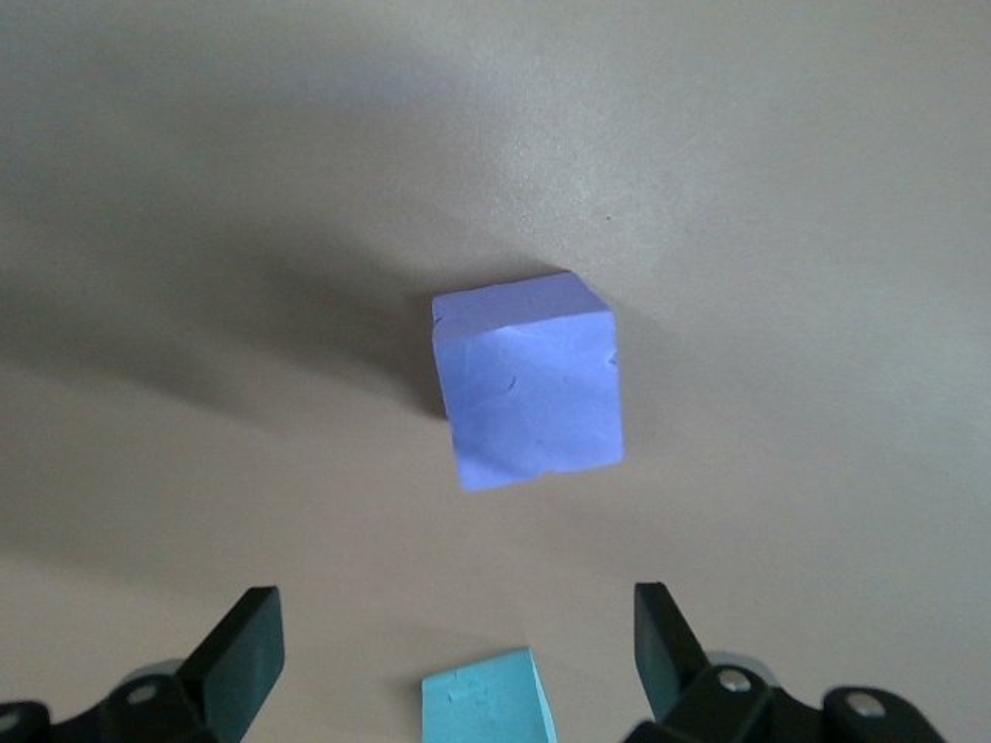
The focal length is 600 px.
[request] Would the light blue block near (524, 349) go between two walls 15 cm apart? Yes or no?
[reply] Yes
